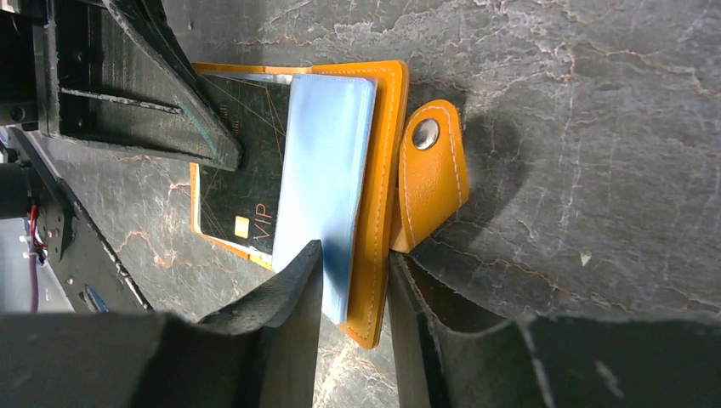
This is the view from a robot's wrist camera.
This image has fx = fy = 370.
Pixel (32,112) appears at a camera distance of 6 inches.
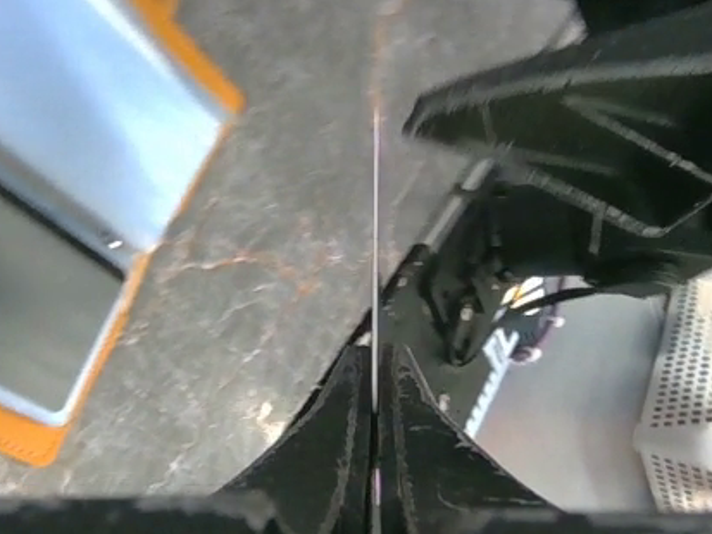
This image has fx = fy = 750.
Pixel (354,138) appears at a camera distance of 15 inches.
